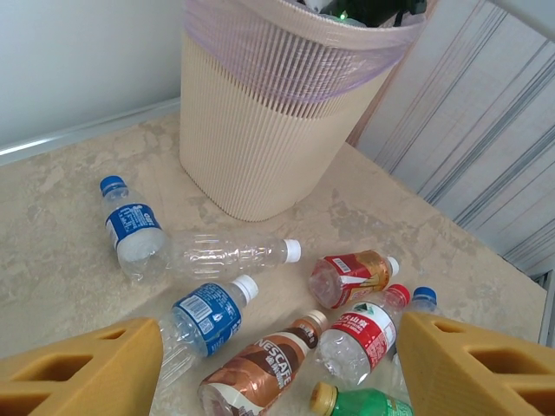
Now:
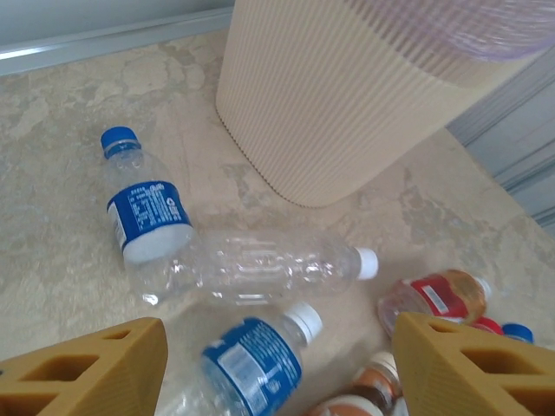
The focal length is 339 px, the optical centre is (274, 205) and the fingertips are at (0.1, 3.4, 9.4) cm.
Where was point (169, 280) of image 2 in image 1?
[148, 263]
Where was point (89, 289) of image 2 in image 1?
[95, 280]
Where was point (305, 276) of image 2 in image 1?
[243, 256]
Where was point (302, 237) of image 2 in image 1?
[240, 233]
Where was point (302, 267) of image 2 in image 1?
[240, 250]
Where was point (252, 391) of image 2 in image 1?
[202, 318]
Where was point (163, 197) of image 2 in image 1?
[141, 212]
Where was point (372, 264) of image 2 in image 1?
[296, 250]
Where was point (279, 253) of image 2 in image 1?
[222, 241]
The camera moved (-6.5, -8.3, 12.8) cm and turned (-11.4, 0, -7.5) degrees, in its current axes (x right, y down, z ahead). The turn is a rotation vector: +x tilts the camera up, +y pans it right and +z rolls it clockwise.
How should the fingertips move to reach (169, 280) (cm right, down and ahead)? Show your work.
Same point in image 1: (148, 263)
Lens distortion: small
Corrected for the turn = (148, 263) rotated by (11.4, 0, 7.5) degrees = (147, 178)
Disparity in y = 178 − 280 = -102 px
Pixels from centre = 178 − 205 = -27 px
Depth = (focal length × move down − pixels from centre × move ahead) / disparity = (339 × (-8.3) − (-27) × 12.8) / (-102) = (-2813.7 − (-345.6)) / (-102) = -2468.1 / (-102) = 24.2 cm
Right of the camera = (x − centre x) × depth / focal length = (169 − 274) × 24.2 / 339 = -7.5 cm
Down from the camera = (y − centre y) × depth / focal length = (280 − 205) × 24.2 / 339 = 5.4 cm
From the fingertips = (right, down, depth) − fingertips = (-7.5, 5.4, 24.2) − (0.1, 3.4, 9.4) = (-7.6, 2.0, 14.8) cm
Between the fingers? no
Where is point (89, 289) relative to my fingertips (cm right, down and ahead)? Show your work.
Same point in image 1: (95, 280)
Lens distortion: small
Corrected for the turn = (95, 280) rotated by (11.4, 0, 7.5) degrees = (94, 188)
Disparity in y = 188 − 289 = -101 px
Pixels from centre = 188 − 205 = -17 px
Depth = (focal length × move down − pixels from centre × move ahead) / disparity = (339 × (-8.3) − (-17) × 12.8) / (-101) = (-2813.7 − (-217.6)) / (-101) = -2596.1 / (-101) = 25.7 cm
Right of the camera = (x − centre x) × depth / focal length = (89 − 274) × 25.7 / 339 = -14.0 cm
Down from the camera = (y − centre y) × depth / focal length = (289 − 205) × 25.7 / 339 = 6.4 cm
From the fingertips = (right, down, depth) − fingertips = (-14.0, 6.4, 25.7) − (0.1, 3.4, 9.4) = (-14.1, 3.0, 16.3) cm
Between the fingers? no
